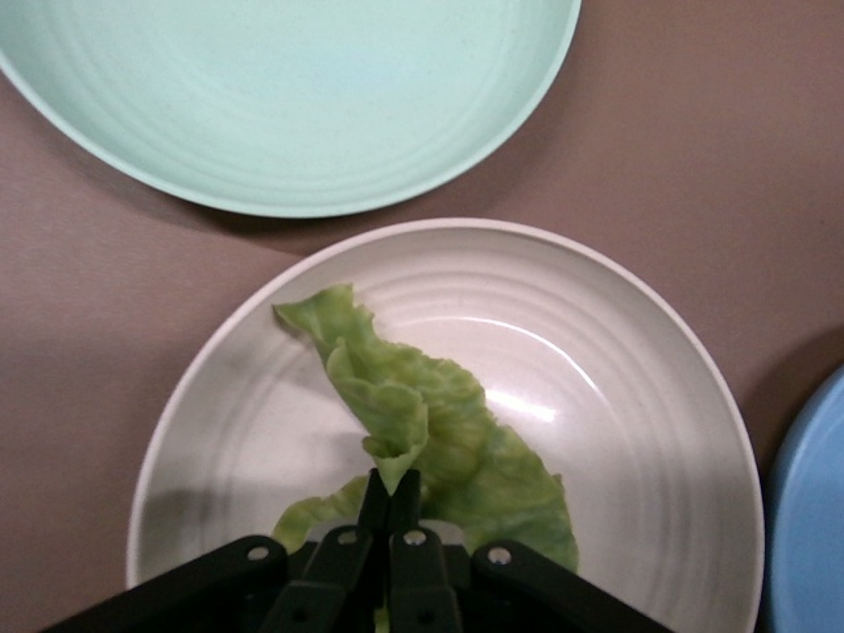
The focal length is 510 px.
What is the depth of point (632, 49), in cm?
20.2
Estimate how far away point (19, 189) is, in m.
0.17
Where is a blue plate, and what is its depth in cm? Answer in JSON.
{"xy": [807, 478], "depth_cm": 17.8}
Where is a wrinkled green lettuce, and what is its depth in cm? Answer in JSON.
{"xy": [426, 418], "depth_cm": 15.7}
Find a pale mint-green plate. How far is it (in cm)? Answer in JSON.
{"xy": [285, 108], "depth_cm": 17.5}
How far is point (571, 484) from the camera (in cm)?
17.8
